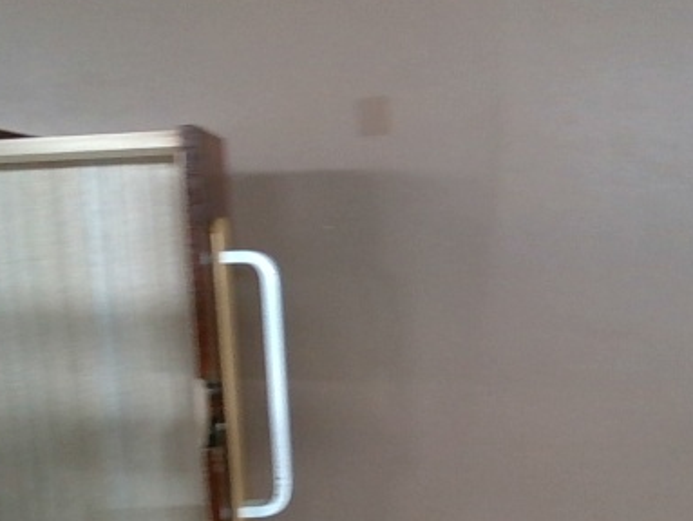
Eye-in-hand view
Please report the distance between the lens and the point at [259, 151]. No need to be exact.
566mm

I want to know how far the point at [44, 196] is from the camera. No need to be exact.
426mm

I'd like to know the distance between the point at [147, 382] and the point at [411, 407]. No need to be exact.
225mm

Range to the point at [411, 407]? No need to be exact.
574mm

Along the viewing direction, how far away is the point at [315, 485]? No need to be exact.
588mm

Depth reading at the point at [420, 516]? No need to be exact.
581mm

